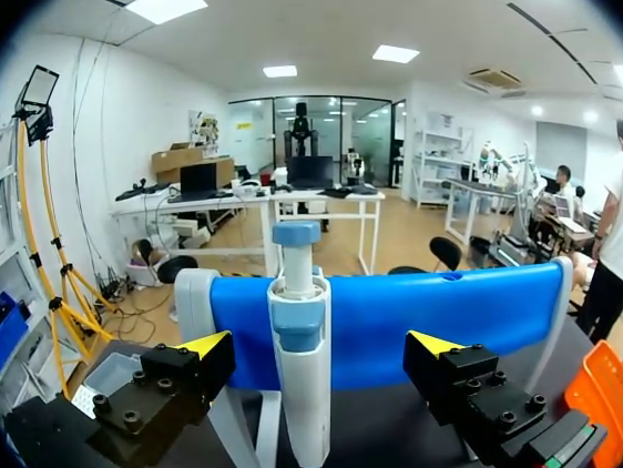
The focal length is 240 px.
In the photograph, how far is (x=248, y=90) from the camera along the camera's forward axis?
4.81 meters

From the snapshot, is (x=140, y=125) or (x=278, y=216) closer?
(x=278, y=216)

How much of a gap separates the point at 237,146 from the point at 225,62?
2565mm

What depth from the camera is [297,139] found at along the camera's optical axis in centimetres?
274.1

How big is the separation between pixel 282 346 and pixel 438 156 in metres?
4.67

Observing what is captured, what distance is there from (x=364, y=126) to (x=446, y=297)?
5798mm

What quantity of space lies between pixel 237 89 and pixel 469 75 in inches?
190.66

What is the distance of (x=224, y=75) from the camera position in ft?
11.69

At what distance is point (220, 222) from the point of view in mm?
3407

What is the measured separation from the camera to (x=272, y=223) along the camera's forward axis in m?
1.85

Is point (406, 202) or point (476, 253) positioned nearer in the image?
point (476, 253)

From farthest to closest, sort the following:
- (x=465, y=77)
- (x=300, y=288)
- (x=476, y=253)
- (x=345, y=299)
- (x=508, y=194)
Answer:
(x=465, y=77), (x=508, y=194), (x=476, y=253), (x=345, y=299), (x=300, y=288)

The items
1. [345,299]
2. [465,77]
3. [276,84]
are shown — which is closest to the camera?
[345,299]

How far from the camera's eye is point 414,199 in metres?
4.33

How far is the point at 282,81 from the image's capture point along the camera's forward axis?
174.52 inches

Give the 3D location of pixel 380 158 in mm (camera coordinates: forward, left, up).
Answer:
(5377, -1673, 1871)

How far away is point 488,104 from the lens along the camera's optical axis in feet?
11.12

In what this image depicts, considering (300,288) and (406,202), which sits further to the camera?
(406,202)

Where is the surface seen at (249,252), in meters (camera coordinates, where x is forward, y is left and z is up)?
(2.057, 0.550, -0.160)

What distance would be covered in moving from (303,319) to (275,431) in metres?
0.28

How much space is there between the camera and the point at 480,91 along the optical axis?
293.1 centimetres

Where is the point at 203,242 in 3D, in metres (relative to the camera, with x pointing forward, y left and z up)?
(2.608, 1.291, -0.085)

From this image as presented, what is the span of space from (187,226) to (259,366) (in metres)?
2.74
